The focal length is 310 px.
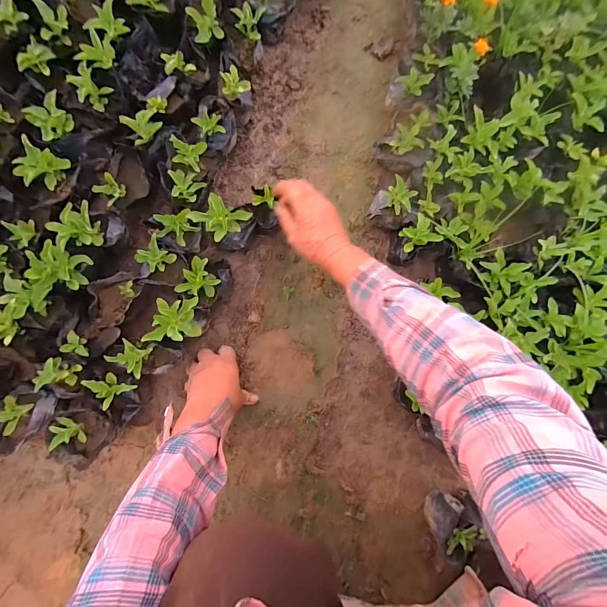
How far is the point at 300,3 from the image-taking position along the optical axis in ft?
1.908

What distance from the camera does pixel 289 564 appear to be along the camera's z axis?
27.5 centimetres

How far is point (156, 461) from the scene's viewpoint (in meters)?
0.339

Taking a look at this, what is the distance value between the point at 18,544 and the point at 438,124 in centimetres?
93.7

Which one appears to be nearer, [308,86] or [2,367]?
[2,367]

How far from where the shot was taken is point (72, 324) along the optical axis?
0.451m

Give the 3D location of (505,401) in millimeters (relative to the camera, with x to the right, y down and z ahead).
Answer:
(161, 78, 248)

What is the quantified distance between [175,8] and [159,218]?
34.4 centimetres

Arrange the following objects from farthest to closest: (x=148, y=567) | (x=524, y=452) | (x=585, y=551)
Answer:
1. (x=148, y=567)
2. (x=524, y=452)
3. (x=585, y=551)

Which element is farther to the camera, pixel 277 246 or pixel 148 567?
pixel 277 246

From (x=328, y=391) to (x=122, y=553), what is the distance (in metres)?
0.358

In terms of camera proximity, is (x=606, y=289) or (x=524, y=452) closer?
(x=524, y=452)

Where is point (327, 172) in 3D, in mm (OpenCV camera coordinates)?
(44, -245, 581)

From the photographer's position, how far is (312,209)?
0.413 meters

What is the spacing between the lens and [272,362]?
1.775 ft

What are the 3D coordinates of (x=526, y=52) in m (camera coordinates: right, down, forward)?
(0.407, -0.458, 0.568)

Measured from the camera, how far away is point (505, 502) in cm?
20.2

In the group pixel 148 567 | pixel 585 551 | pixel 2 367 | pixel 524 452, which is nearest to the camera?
pixel 585 551

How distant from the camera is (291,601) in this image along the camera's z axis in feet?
0.815

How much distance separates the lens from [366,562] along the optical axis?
525mm

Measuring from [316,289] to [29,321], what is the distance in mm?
431

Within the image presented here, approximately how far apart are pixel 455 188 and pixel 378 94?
24.3cm

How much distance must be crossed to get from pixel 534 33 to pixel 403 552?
94.4 centimetres
